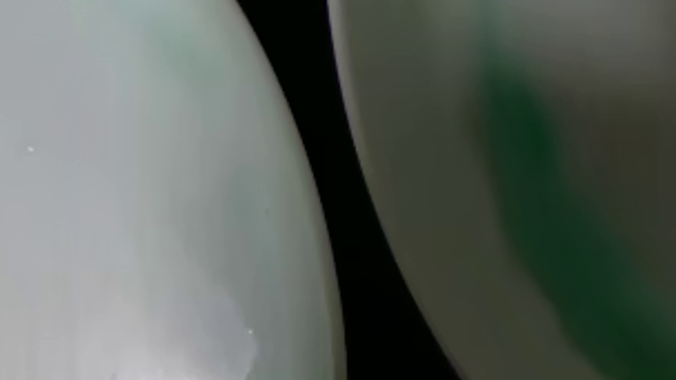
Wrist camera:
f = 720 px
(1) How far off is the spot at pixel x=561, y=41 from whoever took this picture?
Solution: 9.2 centimetres.
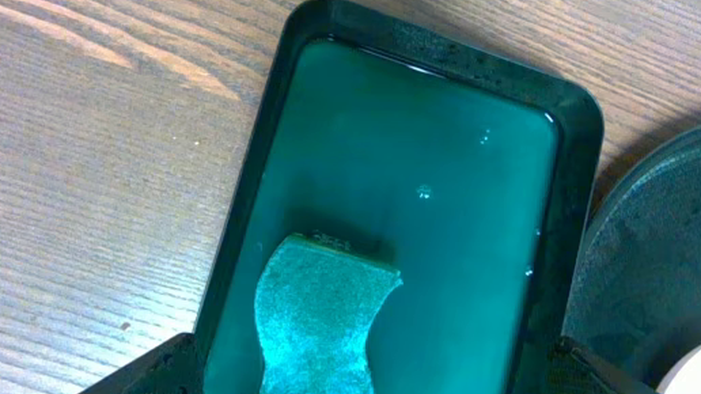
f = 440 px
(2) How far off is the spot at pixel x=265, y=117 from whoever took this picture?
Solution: 24.3 centimetres.
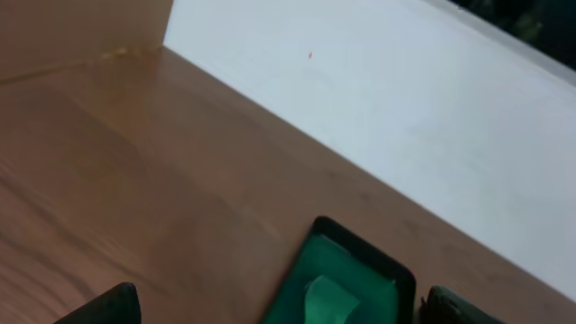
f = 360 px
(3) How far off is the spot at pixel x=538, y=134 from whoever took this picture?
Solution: 69.0 centimetres.
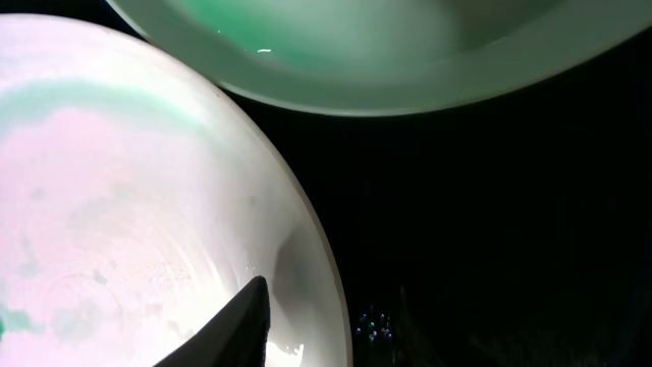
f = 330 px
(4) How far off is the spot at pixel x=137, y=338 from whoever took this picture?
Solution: 11.6 centimetres.
